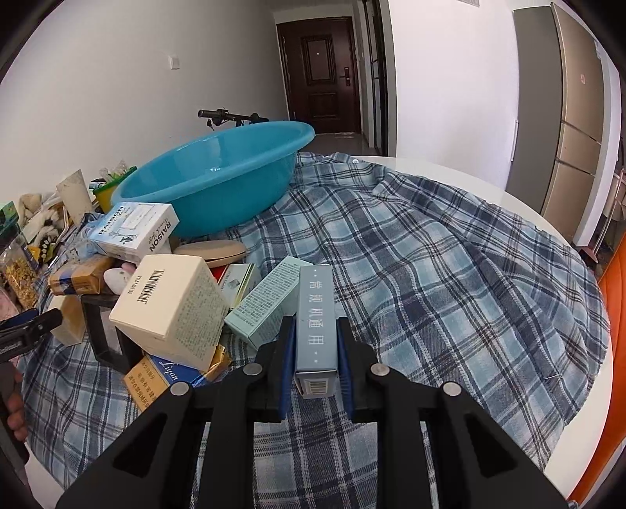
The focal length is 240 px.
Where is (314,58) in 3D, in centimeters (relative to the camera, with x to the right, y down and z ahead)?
(4.5, -326.8, 284.7)

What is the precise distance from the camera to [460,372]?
13.5cm

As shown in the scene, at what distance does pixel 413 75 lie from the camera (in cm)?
102.1

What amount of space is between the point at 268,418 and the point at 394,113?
5.462 ft

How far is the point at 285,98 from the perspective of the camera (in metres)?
3.30

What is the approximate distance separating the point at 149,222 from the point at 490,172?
6.424ft

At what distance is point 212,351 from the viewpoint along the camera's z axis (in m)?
0.15

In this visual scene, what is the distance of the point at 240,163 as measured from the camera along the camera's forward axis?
22.7 cm

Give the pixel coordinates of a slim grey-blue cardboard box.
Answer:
[316, 313]

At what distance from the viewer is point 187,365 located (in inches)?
5.65

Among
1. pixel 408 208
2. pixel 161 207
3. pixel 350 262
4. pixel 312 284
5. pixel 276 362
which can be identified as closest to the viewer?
pixel 276 362

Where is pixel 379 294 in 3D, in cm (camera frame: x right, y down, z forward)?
(5.7, 2.7, 19.7)

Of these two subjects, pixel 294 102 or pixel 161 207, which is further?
pixel 294 102

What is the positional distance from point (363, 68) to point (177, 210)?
3581mm

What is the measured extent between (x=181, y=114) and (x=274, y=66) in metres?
2.49

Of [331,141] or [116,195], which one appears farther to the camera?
[331,141]

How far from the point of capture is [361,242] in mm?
258

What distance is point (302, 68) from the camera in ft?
9.79
